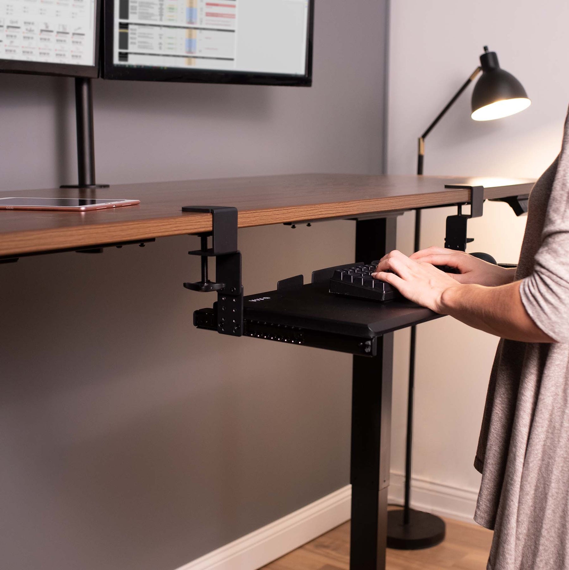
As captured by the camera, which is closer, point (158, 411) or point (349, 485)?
point (158, 411)

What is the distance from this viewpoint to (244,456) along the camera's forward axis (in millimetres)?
2424

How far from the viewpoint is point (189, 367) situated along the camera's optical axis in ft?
7.23

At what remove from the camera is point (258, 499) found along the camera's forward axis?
8.25 ft

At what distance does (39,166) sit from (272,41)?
712 mm

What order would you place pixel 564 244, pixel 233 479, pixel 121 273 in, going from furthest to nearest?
pixel 233 479 > pixel 121 273 > pixel 564 244

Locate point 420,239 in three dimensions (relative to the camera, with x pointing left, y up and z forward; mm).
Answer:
(-530, 175, 2865)

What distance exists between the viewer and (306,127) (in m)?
2.54

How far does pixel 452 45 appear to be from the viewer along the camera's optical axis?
2707mm

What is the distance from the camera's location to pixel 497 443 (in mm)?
1253

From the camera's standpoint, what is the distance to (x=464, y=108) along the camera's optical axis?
2715mm

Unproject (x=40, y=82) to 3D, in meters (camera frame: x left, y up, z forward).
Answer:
(0.57, 0.47, 1.73)

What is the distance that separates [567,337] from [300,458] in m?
1.78

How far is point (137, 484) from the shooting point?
2.08m

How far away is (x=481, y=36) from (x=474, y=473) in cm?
163

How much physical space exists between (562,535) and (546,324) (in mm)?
380

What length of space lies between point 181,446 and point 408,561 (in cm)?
97

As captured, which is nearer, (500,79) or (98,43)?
(98,43)

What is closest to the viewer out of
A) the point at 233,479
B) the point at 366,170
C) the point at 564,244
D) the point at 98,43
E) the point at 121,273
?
the point at 564,244

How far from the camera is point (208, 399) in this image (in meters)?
2.28

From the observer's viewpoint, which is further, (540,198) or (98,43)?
(98,43)

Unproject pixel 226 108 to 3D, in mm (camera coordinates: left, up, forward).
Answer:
(175, 534, 2236)

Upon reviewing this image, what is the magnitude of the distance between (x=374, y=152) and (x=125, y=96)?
48.3 inches
